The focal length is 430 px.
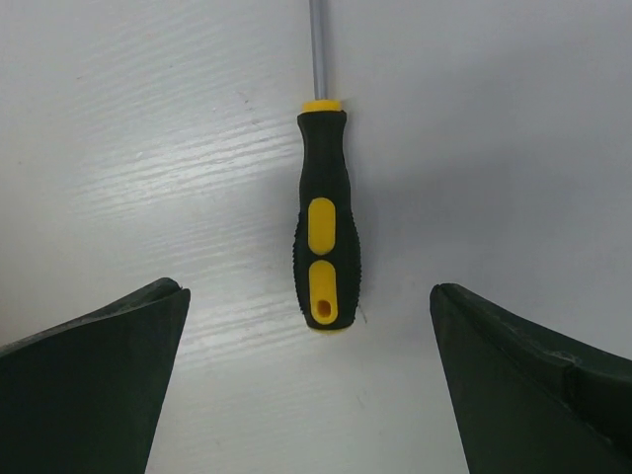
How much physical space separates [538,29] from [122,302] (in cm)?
19.6

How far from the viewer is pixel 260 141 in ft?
0.648

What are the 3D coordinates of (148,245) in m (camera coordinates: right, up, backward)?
(-0.083, -0.004, -0.211)

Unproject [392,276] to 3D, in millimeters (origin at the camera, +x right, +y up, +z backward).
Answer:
(37, -19, -208)

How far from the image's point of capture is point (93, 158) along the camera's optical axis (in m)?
0.203

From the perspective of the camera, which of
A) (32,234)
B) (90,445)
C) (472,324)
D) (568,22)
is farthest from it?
(32,234)

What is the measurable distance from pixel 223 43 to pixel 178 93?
1.20 inches

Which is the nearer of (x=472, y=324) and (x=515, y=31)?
(x=472, y=324)

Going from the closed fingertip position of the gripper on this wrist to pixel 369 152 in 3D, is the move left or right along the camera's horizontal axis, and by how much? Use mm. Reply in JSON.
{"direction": "right", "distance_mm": 28}

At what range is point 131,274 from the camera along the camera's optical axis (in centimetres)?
21.5

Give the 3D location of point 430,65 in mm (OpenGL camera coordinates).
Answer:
(50, 76, -187)

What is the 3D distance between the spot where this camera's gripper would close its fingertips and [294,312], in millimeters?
70

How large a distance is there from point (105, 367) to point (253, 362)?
13.6cm

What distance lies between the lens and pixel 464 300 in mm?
120

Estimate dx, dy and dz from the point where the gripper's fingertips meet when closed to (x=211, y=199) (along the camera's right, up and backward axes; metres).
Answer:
(-0.047, 0.035, -0.055)

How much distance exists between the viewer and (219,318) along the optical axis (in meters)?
0.218

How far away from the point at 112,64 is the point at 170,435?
7.68 inches

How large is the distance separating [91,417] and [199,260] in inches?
5.03

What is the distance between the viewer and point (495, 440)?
0.324 feet

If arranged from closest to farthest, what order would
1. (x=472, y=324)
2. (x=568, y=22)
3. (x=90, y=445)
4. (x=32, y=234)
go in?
1. (x=90, y=445)
2. (x=472, y=324)
3. (x=568, y=22)
4. (x=32, y=234)

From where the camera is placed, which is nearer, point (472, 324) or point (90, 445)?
point (90, 445)

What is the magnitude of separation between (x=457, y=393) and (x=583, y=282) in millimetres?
122

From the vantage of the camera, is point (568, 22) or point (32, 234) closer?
point (568, 22)

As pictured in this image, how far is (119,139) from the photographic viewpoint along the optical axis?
0.200m

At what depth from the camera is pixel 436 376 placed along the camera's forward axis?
220 millimetres

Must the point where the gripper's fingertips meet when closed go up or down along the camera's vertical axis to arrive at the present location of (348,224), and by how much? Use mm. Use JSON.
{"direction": "up", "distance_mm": 23}

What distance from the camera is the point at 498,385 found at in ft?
0.318
